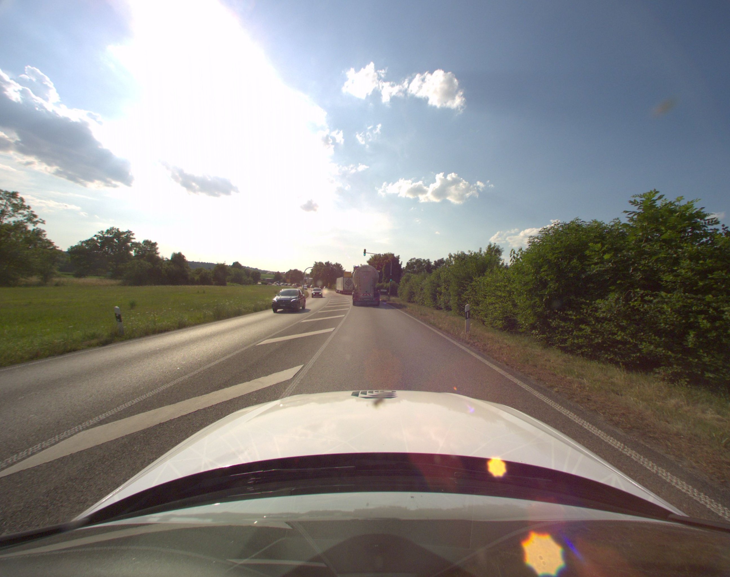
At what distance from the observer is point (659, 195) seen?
527cm

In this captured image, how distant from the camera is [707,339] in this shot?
434 cm

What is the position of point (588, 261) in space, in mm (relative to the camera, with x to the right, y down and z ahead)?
(5019, -570, 6267)

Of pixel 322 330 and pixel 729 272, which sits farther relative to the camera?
pixel 322 330

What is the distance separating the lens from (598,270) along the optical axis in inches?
240

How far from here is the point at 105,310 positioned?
15.4 m

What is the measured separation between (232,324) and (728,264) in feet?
46.1

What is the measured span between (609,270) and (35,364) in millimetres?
12134

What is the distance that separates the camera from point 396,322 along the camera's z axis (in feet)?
40.9

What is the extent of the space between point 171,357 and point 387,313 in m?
12.5

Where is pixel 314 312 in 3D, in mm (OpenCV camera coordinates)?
(-3676, 1674, 18016)

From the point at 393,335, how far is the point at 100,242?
94.9 metres

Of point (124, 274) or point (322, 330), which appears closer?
point (322, 330)

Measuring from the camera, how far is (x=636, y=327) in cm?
528

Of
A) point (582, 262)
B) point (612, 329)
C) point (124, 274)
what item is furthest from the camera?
point (124, 274)

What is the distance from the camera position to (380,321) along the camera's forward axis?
13.1 m

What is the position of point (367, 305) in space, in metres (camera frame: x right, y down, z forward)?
(-0.26, 1.72, 26.13)

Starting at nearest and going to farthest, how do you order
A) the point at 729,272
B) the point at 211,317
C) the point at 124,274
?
the point at 729,272 → the point at 211,317 → the point at 124,274

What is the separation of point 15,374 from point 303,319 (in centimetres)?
951

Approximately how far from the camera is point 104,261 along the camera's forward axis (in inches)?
2753

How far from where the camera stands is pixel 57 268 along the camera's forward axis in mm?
43673

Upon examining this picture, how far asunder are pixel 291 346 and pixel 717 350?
27.0 feet

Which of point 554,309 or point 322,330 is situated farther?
point 322,330
